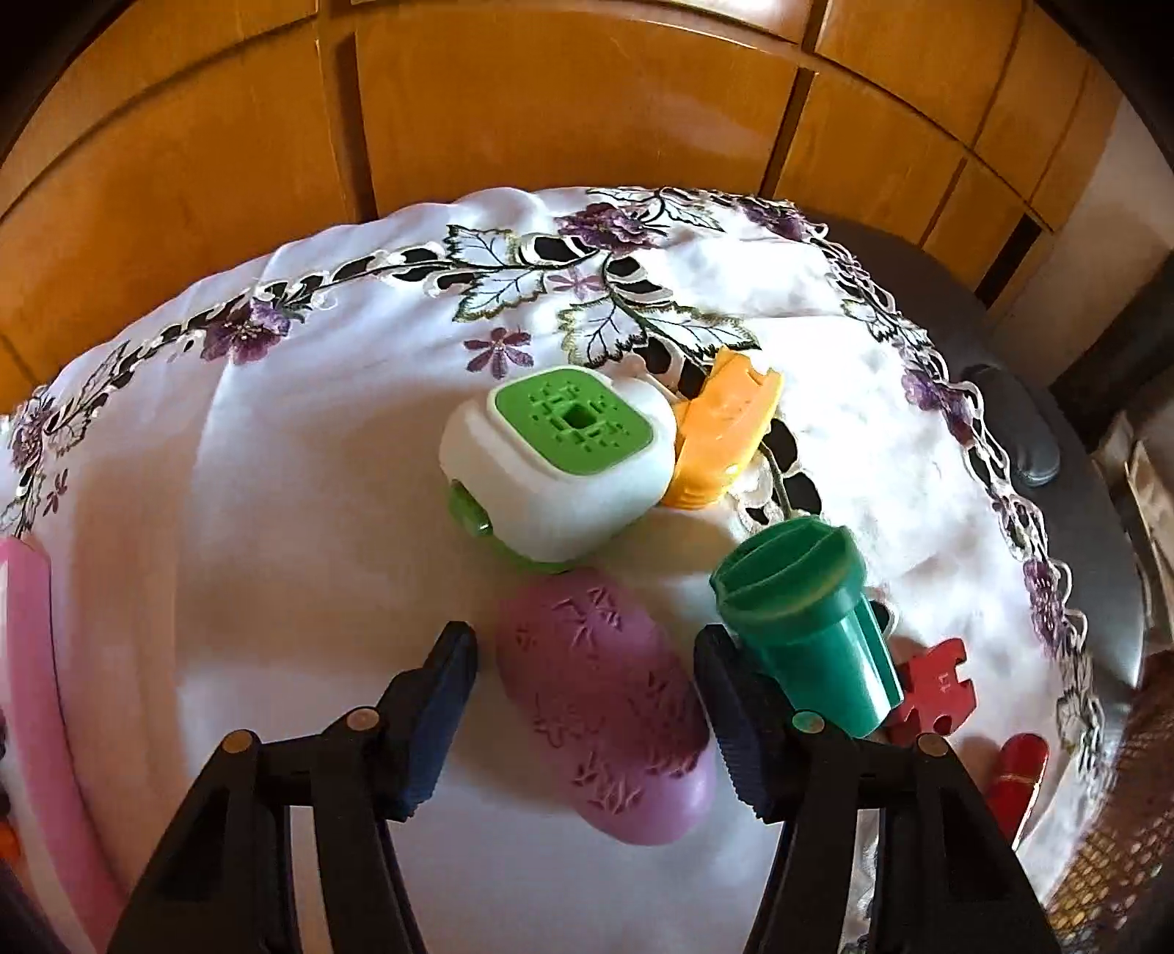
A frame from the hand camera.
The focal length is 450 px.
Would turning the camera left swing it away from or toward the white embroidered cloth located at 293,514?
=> toward
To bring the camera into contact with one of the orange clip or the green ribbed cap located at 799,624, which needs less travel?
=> the green ribbed cap
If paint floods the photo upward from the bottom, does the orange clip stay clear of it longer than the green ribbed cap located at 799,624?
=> yes
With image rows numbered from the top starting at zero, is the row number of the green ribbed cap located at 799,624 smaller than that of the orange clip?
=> no
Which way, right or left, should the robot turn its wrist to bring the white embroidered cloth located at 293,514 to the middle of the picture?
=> left
